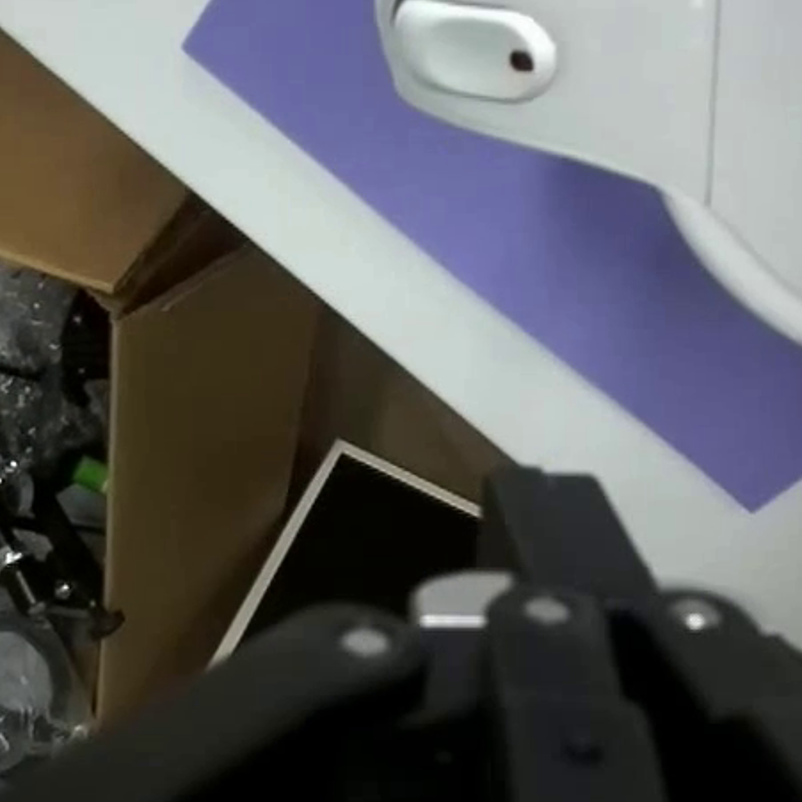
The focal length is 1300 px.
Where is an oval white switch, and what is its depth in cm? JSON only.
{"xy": [473, 48], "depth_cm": 23.1}
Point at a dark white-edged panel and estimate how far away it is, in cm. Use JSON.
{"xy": [361, 545], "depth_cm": 125.6}
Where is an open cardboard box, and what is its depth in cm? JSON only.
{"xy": [219, 481], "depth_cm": 108.9}
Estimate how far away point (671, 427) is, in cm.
46.8
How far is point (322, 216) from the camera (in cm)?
46.4
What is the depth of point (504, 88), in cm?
23.0
